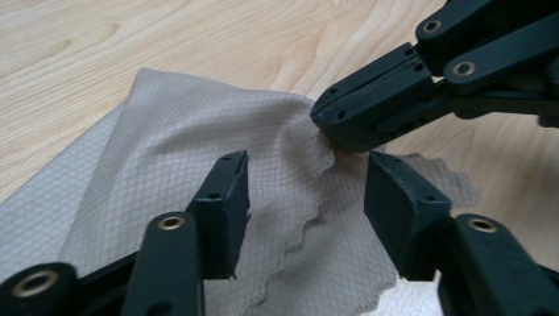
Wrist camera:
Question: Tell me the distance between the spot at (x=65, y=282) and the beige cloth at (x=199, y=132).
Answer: around 2.9 inches

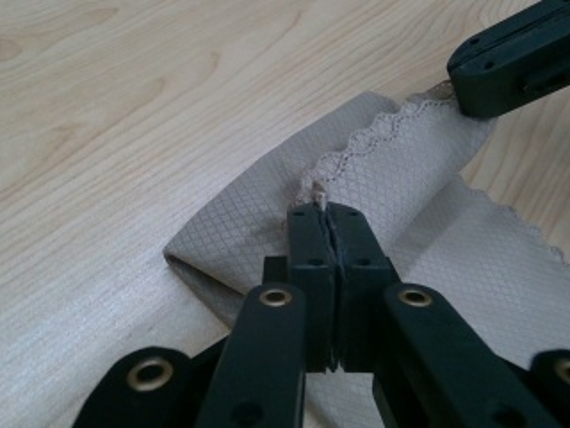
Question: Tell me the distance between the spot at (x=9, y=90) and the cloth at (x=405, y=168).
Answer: around 6.8 inches

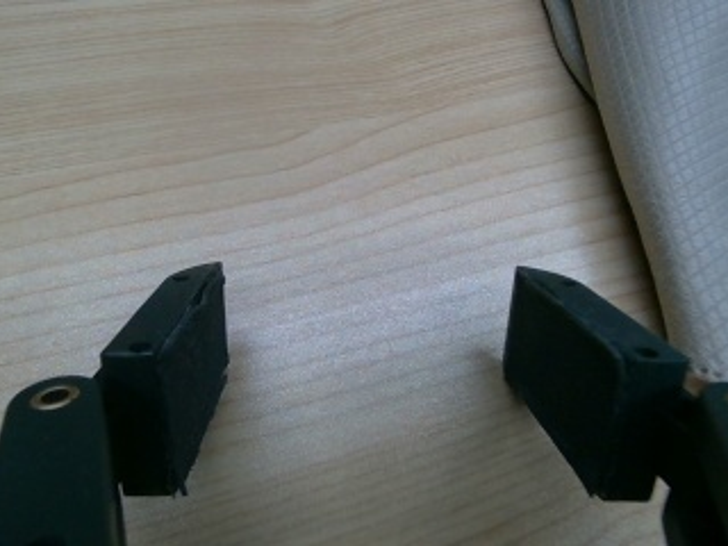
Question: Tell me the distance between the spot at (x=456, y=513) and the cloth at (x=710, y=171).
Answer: around 4.6 inches

